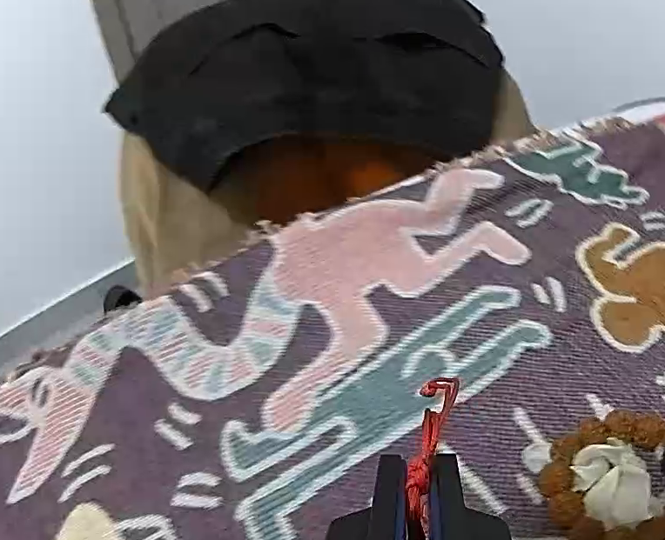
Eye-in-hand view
Query: which is deeper the surface at (226, 481) or the surface at (435, 261)
Tell me briefly.
Result: That's the surface at (435, 261).
Query: Which object lies further away from the lens, the surface at (17, 423) or the surface at (645, 0)? Tell me briefly.
Result: The surface at (645, 0) is the more distant one.
Query: How far off is the surface at (253, 535) from whoever took this picture in inches? Tell me briefly.
Result: Depth: 10.2 inches.
Query: Can you tell if the surface at (103, 324) is closer to the camera than the surface at (51, 263)?
Result: yes
Query: need distance the surface at (226, 481) to the surface at (435, 261)
[inches] Tell me briefly.
Result: Roughly 8.7 inches.
